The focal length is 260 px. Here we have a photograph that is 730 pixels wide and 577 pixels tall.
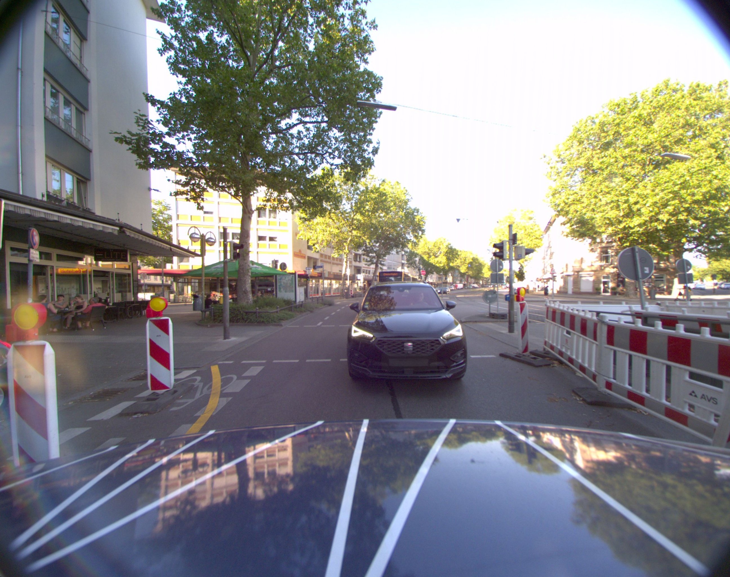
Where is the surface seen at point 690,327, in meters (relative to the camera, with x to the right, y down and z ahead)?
(5.89, 0.66, 4.66)

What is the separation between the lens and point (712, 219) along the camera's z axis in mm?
26357

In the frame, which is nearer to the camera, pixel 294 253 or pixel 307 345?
pixel 307 345

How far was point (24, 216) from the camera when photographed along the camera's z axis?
20.3 ft

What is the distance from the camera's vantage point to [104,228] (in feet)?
26.9

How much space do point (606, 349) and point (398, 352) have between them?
2511mm

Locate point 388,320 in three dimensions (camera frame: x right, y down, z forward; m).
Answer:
(0.38, 0.51, 4.53)

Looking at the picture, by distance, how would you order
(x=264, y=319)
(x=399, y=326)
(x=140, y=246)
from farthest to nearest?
(x=140, y=246)
(x=264, y=319)
(x=399, y=326)

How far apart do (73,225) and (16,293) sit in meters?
4.22

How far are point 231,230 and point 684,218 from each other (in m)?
48.2

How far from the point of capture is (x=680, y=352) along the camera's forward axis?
7.85ft

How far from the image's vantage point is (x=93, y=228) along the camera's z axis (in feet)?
25.5

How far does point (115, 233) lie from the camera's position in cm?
848

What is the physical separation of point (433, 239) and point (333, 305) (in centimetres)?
5927

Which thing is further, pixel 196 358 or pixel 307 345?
pixel 307 345

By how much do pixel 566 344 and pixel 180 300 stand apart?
34006 millimetres

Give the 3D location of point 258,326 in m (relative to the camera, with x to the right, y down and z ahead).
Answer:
(-4.35, 1.41, 10.32)

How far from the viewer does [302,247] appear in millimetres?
35266

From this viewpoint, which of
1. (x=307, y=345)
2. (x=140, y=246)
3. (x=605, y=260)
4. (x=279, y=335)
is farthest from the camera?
(x=605, y=260)

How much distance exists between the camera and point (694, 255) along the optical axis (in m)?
32.0

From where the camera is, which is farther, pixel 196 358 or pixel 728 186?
pixel 728 186

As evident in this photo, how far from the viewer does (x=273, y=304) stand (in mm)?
12323

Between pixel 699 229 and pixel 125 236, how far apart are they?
50035mm
